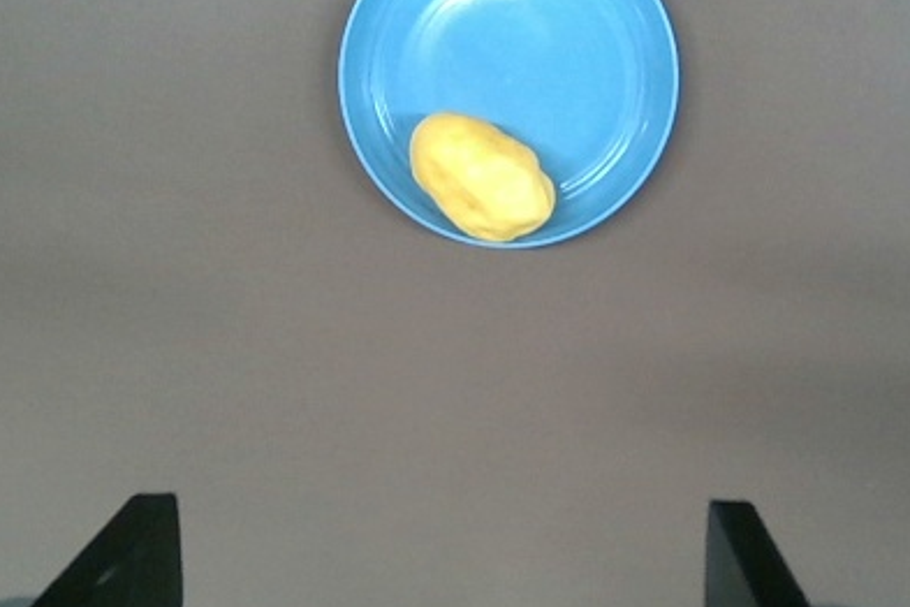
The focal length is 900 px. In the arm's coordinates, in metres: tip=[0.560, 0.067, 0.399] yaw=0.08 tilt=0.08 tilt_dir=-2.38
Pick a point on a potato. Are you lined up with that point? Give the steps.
Potato: pixel (478, 179)
Going straight down, the gripper lands at: (522, 197)
Offset right in the picture ≈ -0.024 m
Offset up in the picture ≈ 0.011 m
Picture right, in the arm's axes = (cos(yaw), sin(yaw)) = (cos(0.08), sin(0.08)) = (0.997, 0.080)
Picture up, in the arm's axes = (-sin(yaw), cos(yaw)) = (-0.080, 0.997)
Move = offset right · picture right + offset up · picture up = -0.024 · (0.997, 0.080) + 0.011 · (-0.080, 0.997) = (-0.025, 0.009) m
Goal = tip + move = (0.560, 0.067) + (-0.025, 0.009) = (0.535, 0.076) m
Distance to move = √((-0.025)² + 0.009²) = 0.027 m
Lined up (within 0.02 m)? 0.027 ≥ 0.02, so no
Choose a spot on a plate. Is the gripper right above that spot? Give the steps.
Plate: pixel (552, 28)
Going straight down, the gripper lands at: (522, 197)
Offset right in the picture ≈ 0.017 m
Offset up in the picture ≈ 0.095 m
Picture right, in the arm's axes = (cos(yaw), sin(yaw)) = (cos(0.08), sin(0.08)) = (0.997, 0.080)
Picture up, in the arm's axes = (-sin(yaw), cos(yaw)) = (-0.080, 0.997)
Move = offset right · picture right + offset up · picture up = 0.017 · (0.997, 0.080) + 0.095 · (-0.080, 0.997) = (0.009, 0.096) m
Goal = tip + move = (0.560, 0.067) + (0.009, 0.096) = (0.569, 0.163) m
Distance to move = √(0.009² + 0.096²) = 0.096 m
Lined up (within 0.02 m)? 0.096 ≥ 0.02, so no
